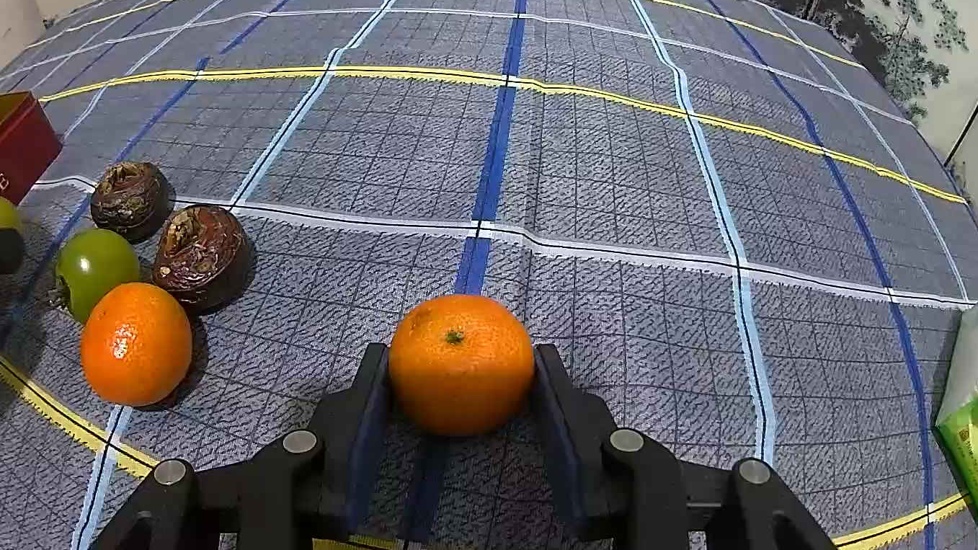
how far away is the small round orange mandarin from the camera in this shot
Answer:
About 10.0 cm
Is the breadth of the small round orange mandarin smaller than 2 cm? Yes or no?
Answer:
No
